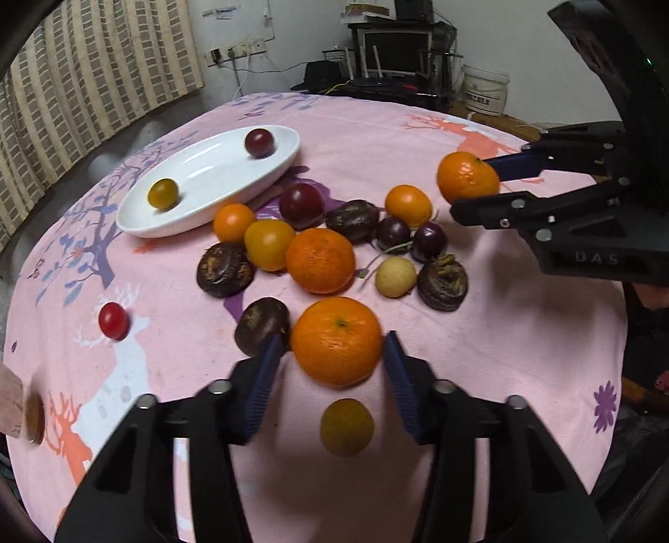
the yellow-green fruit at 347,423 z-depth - 9.7 centimetres
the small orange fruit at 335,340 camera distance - 10.9 centimetres
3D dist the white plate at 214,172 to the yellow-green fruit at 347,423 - 33.7 centimetres
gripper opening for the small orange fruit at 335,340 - 4.2 centimetres
